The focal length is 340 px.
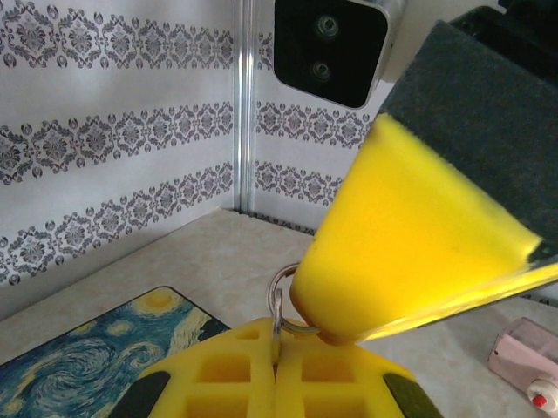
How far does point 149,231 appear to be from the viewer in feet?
2.073

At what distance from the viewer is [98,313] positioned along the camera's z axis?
45.7 cm

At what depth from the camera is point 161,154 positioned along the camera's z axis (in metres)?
0.616

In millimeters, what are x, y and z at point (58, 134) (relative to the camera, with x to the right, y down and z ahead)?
(-288, -104, 457)

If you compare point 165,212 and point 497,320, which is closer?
point 497,320

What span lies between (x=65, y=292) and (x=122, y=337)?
0.806ft

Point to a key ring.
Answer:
(278, 285)

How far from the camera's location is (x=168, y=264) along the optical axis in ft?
1.884

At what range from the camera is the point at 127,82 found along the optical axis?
1.721ft

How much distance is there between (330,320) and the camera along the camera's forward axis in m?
0.064

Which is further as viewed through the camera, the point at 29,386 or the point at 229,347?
the point at 29,386

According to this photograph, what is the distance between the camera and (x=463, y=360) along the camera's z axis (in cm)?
41.4

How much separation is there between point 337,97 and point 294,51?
26 millimetres

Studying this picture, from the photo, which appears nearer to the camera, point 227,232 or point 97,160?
point 97,160

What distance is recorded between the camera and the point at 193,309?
349mm

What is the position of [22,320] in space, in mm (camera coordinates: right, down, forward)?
(-325, 140, 439)

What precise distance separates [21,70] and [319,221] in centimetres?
57.7

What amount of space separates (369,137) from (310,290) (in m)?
0.031
